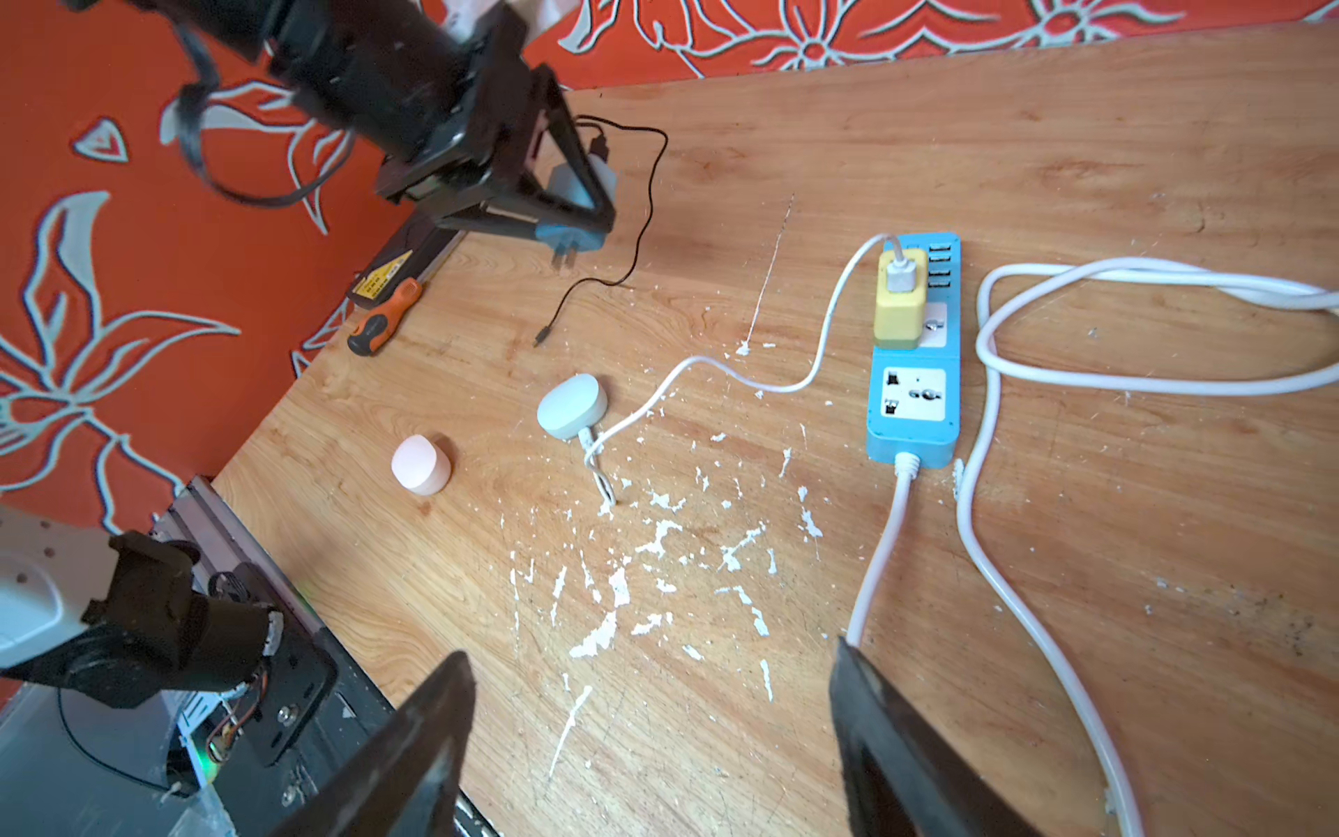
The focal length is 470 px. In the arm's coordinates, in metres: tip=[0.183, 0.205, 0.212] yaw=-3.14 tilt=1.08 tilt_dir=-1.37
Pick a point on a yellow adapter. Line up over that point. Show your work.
Yellow adapter: pixel (899, 306)
Spot straight below the gripper: (786, 717)
Offset right in the picture ~ 0.099 m
Offset up in the picture ~ 0.187 m
Picture right, in the arm's axes = (cos(yaw), sin(yaw)) = (cos(-3.14), sin(-3.14)) = (-1.000, -0.002)
Picture up, in the arm's axes = (-sin(yaw), cos(yaw)) = (0.002, -1.000)
Move = offset right * picture right + offset up * picture up = 0.099 * (-1.000, -0.002) + 0.187 * (0.002, -1.000) = (-0.099, -0.187) m
New position = tip + move = (0.183, 0.205) + (-0.099, -0.187) = (0.084, 0.018) m
Distance to move = sqrt((-0.099)**2 + (-0.187)**2) = 0.212 m
Already lined up (within 0.02 m)? 0.212 >= 0.02, so no
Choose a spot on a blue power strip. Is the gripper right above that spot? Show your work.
Blue power strip: pixel (913, 420)
Spot straight below the gripper: (786, 717)
Offset right in the picture ~ 0.097 m
Offset up in the picture ~ 0.140 m
Picture right, in the arm's axes = (cos(yaw), sin(yaw)) = (cos(-3.14), sin(-3.14)) = (-1.000, -0.002)
Picture up, in the arm's axes = (-sin(yaw), cos(yaw)) = (0.002, -1.000)
Move = offset right * picture right + offset up * picture up = 0.097 * (-1.000, -0.002) + 0.140 * (0.002, -1.000) = (-0.097, -0.140) m
New position = tip + move = (0.183, 0.205) + (-0.097, -0.140) = (0.086, 0.065) m
Distance to move = sqrt((-0.097)**2 + (-0.140)**2) = 0.170 m
Lined up (within 0.02 m)? 0.170 >= 0.02, so no
